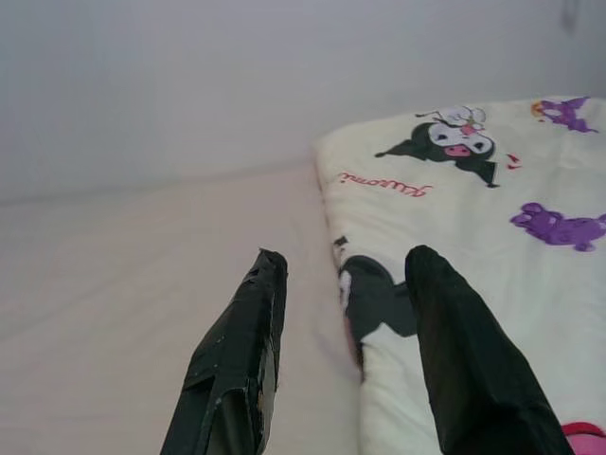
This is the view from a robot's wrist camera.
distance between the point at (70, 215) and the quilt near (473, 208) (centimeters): 79.1
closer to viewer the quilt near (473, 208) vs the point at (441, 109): quilt near (473, 208)
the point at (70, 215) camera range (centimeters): 82.6
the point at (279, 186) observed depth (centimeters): 81.3
